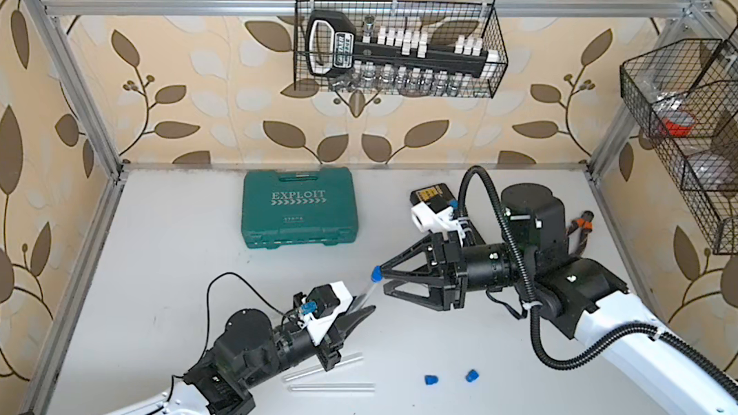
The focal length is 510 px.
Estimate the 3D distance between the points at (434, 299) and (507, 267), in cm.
10.3
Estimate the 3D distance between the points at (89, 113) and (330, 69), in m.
0.580
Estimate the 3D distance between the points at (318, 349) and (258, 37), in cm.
63.9
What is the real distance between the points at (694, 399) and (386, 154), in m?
0.871
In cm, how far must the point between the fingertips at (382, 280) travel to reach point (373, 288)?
1.8
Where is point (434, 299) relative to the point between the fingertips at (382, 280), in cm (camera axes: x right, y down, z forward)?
6.8, 2.5, 0.1
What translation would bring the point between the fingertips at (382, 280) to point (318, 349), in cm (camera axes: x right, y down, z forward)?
-8.5, 9.3, 1.7
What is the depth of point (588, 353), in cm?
50.2
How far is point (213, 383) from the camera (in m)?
0.632
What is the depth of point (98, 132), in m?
1.166
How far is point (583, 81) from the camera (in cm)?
107.8
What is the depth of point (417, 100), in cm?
111.8
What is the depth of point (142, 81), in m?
1.086
